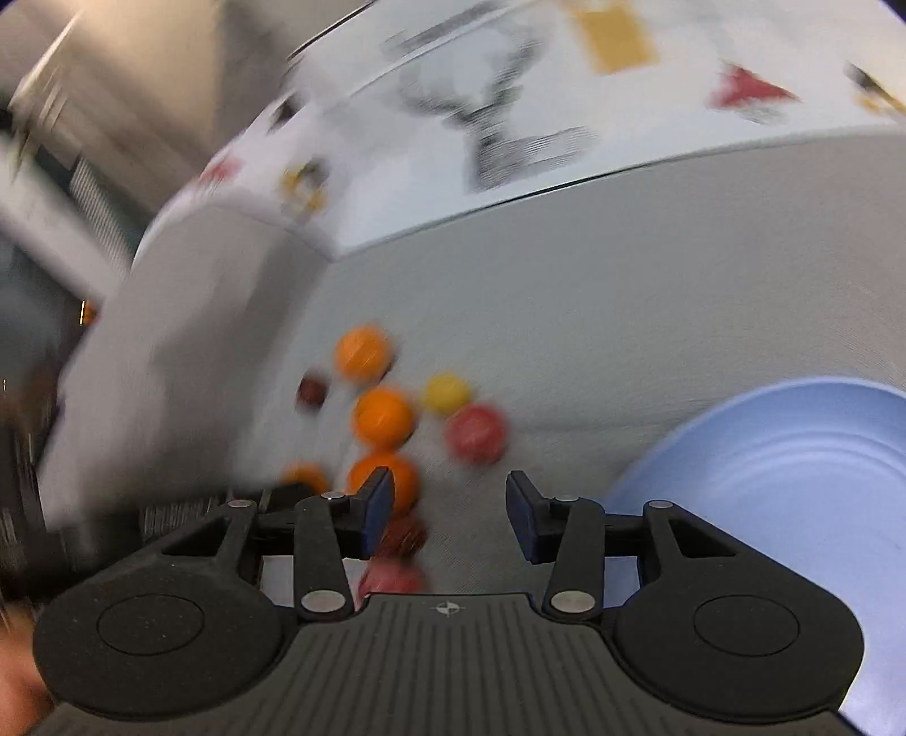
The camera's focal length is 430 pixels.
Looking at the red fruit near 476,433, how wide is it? 3.2 centimeters
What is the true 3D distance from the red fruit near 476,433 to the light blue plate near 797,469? 14.9 centimeters
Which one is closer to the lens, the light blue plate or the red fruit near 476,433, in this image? The light blue plate
